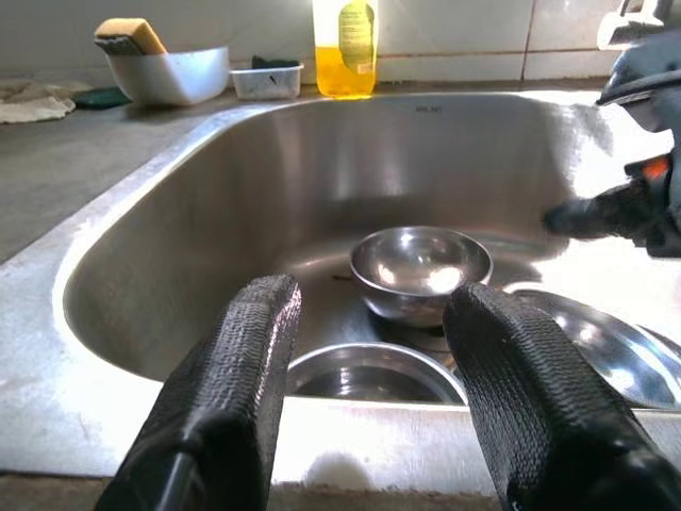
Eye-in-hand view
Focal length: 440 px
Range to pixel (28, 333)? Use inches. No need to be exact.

6 inches

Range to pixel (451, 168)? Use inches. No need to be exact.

20 inches

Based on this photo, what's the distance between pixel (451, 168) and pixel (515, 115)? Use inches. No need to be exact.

3 inches

